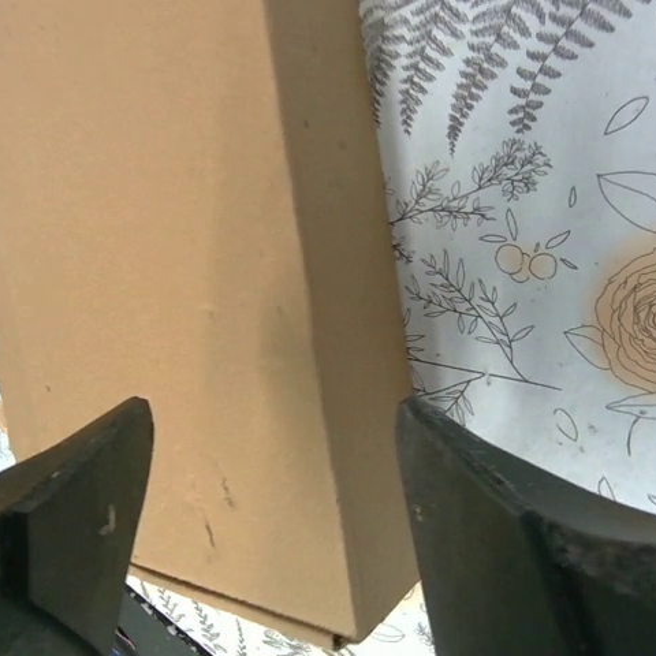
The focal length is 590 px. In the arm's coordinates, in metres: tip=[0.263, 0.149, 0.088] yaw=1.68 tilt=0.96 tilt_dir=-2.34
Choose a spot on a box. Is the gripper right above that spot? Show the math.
Box: at (156, 137)
Where the gripper would land: (362, 376)
Gap right in the picture ≈ -0.073 m
Gap up in the picture ≈ 0.074 m
Picture right, in the arm's axes = (cos(yaw), sin(yaw)) = (cos(1.68), sin(1.68)) = (-0.109, 0.994)
Picture up, in the arm's axes = (-sin(yaw), cos(yaw)) = (-0.994, -0.109)
Move = gap right * picture right + gap up * picture up = -0.073 * (-0.109, 0.994) + 0.074 * (-0.994, -0.109) = (-0.066, -0.081) m
Target = tip + move = (0.263, 0.149) + (-0.066, -0.081) = (0.197, 0.068) m
Length of the move = sqrt((-0.066)^2 + (-0.081)^2) = 0.104 m
Lined up (within 0.02 m)? 0.104 >= 0.02, so no
